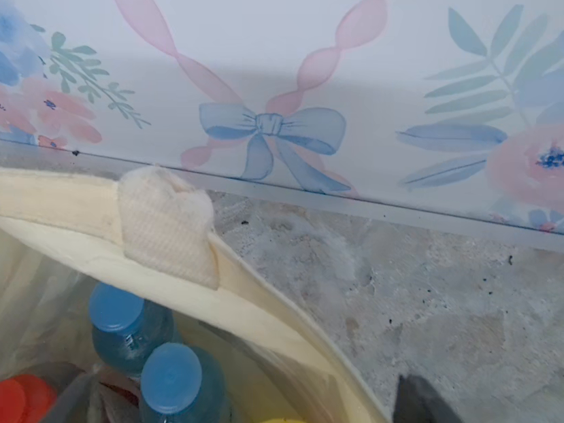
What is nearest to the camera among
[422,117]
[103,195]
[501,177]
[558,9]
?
[103,195]

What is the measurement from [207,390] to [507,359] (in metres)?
0.278

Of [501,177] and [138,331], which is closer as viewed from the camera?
[138,331]

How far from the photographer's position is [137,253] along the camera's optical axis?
0.167m

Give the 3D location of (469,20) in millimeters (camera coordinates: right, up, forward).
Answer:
(135, 130, 323)

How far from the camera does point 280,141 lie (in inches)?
18.25

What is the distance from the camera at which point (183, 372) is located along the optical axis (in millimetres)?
255

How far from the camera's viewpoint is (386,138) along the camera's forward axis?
434 millimetres

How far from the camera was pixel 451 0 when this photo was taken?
31.2 centimetres

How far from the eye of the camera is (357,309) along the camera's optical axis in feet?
1.431

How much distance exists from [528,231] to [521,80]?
170 mm

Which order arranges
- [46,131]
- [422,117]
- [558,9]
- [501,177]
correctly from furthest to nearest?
[46,131]
[501,177]
[422,117]
[558,9]

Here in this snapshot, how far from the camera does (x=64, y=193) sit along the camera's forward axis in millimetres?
163

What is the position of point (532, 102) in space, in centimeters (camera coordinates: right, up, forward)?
(20.3, 8.5, 37.4)

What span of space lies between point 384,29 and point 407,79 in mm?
52

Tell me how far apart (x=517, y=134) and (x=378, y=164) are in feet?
0.413

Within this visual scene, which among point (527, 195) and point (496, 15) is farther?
point (527, 195)

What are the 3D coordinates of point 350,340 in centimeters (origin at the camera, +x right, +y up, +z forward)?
(5.9, -10.2, 42.5)

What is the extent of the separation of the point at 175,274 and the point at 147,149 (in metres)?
0.366

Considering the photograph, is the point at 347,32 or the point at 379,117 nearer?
the point at 347,32

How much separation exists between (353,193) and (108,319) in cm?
31.2

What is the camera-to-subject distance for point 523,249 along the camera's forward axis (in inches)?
18.27

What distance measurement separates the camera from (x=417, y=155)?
1.466ft
